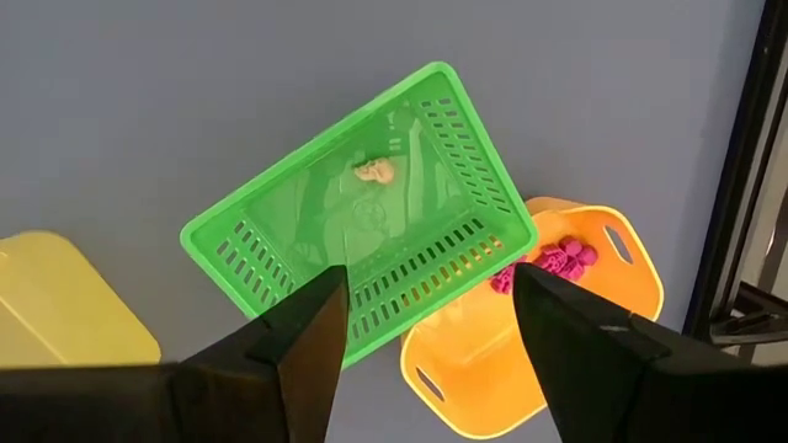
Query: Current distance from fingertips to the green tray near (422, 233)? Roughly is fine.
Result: approximately 0.16m
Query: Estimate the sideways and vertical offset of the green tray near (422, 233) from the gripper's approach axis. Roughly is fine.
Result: 0.01m right and 0.05m down
